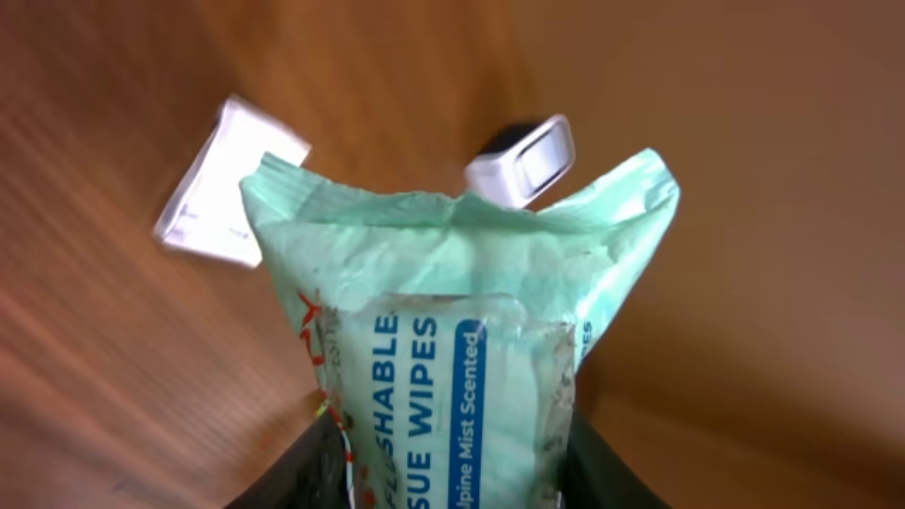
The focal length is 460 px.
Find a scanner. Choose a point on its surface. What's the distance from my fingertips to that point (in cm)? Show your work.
Where the fingertips would meet: at (449, 418), depth ≈ 9.5 cm
Scanner: at (522, 160), depth ≈ 57.8 cm
Forward = object depth − fingertip depth = 57.8 − 9.5 = 48.3 cm
Right of the fingertips ≈ 8.7 cm
Down from the fingertips ≈ -15.3 cm
Total distance = √(forward² + right² + down²) = √(48.3² + 8.7² + (-15.3)²) = 51.4 cm
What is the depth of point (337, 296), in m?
0.074
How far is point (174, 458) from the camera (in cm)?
37.2
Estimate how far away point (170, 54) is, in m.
0.328
